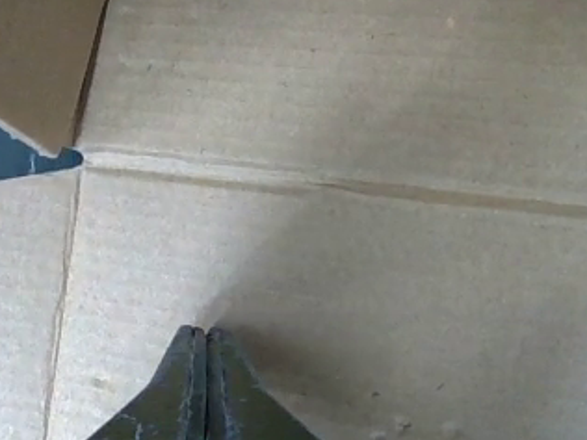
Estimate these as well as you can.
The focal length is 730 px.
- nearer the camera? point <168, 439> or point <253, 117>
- point <168, 439>
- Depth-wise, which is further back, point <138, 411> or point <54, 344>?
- point <54, 344>
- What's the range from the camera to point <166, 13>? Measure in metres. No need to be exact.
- 0.15m
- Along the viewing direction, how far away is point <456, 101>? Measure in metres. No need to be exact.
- 0.14m
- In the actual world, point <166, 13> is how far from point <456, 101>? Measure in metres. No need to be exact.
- 0.06m
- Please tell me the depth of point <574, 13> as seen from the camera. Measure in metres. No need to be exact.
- 0.14m
